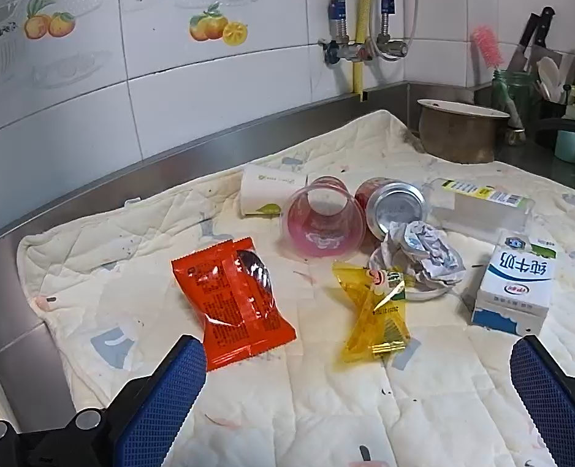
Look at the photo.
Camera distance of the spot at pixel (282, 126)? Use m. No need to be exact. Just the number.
0.59
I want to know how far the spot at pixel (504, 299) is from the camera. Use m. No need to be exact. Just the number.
0.27
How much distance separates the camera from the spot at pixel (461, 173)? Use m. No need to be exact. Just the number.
0.59
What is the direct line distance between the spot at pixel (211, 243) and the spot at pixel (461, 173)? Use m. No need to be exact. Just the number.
0.42
